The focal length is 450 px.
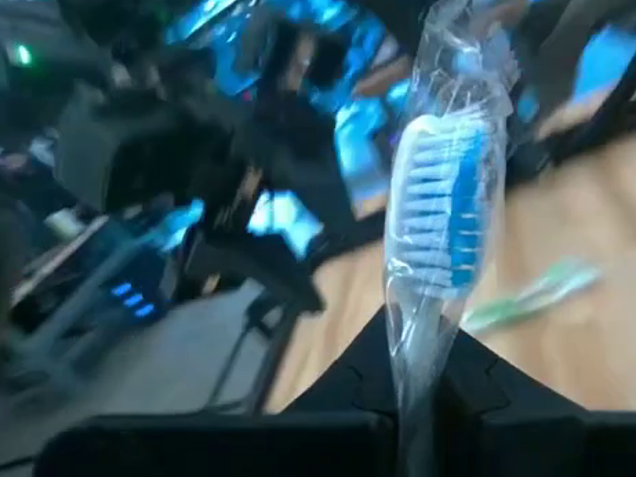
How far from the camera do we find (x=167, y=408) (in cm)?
256.0

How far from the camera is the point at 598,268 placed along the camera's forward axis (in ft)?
1.422

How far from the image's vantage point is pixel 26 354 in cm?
313.0

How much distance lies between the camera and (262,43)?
219 millimetres

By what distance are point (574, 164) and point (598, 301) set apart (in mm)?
273

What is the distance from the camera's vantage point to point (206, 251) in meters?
0.248

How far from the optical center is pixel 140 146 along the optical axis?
0.703 feet

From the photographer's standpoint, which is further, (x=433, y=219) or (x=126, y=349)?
(x=126, y=349)

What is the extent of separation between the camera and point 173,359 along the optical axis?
3.049m

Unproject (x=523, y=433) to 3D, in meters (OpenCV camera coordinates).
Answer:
(0.021, 0.020, 0.044)

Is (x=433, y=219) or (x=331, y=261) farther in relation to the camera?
(x=331, y=261)

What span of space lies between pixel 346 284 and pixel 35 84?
0.539m

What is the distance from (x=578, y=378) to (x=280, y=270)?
11.23 inches

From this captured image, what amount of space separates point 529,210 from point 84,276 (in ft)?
11.625

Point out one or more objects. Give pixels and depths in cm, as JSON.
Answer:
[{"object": "wrapped toothbrush", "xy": [444, 211], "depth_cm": 6.4}]

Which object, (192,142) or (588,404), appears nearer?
(192,142)

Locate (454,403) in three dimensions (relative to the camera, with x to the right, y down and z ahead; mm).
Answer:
(21, 25, 65)

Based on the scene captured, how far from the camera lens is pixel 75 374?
3263 millimetres
